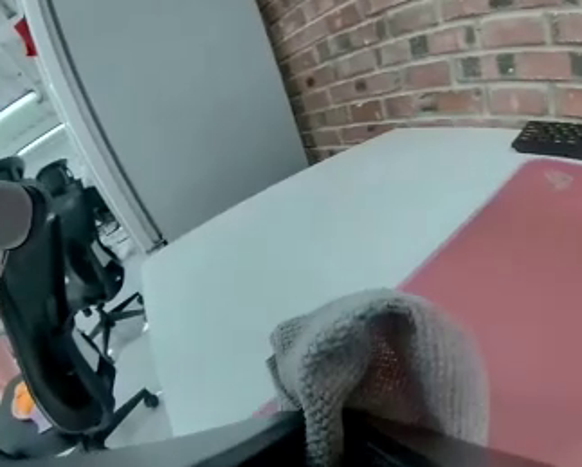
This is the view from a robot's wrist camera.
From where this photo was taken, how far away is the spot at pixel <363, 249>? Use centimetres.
21.4 centimetres
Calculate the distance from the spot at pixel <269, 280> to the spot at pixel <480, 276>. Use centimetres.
15.9 centimetres
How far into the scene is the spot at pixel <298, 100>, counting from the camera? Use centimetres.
85.8 centimetres
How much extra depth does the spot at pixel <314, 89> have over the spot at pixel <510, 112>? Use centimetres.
39.2 centimetres
